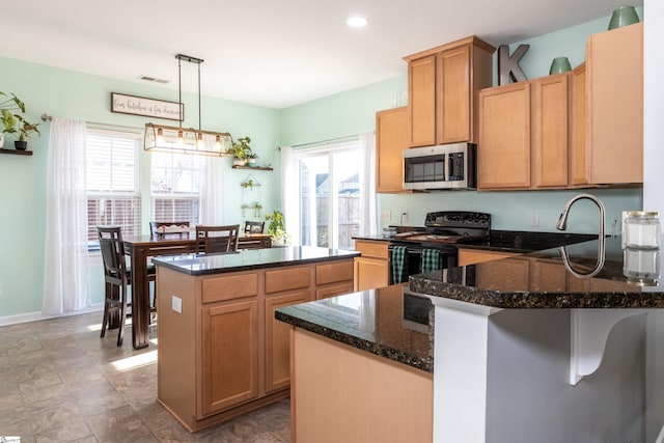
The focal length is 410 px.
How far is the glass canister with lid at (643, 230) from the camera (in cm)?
120.0
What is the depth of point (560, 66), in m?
3.232
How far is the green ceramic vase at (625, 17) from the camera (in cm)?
263.7
